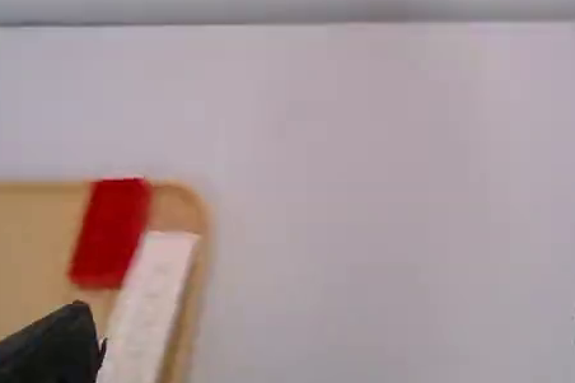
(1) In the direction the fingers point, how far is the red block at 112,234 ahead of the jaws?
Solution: Roughly 168 millimeters ahead of the tips.
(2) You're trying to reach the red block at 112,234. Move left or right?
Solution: Left, judging by the image.
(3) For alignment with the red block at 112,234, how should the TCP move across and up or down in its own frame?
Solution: Shift 133 millimeters left and 102 millimeters down.
